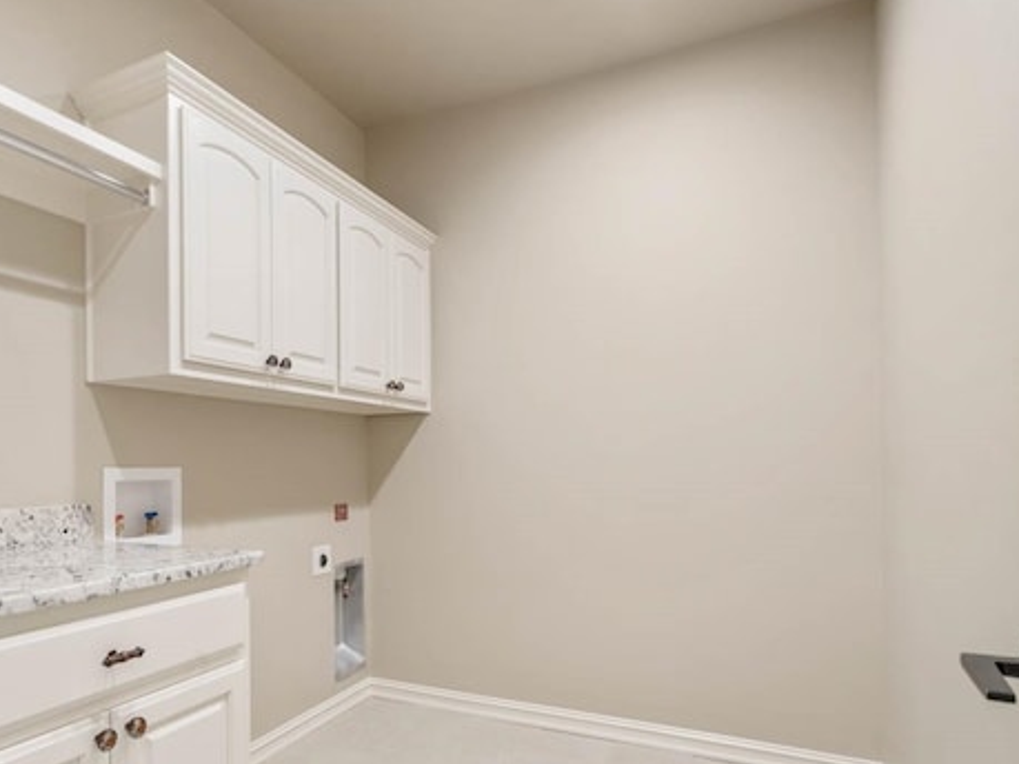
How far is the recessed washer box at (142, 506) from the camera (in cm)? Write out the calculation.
Endpoints: (102, 506), (182, 506)
True size ≈ 24.8 cm
Size in pixels = 182 − 102 = 80 px
Focal length ≈ 640 px
Depth = focal length × true size ÷ size in pixels = 640 × 24.8 ÷ 80 = 198.4 cm
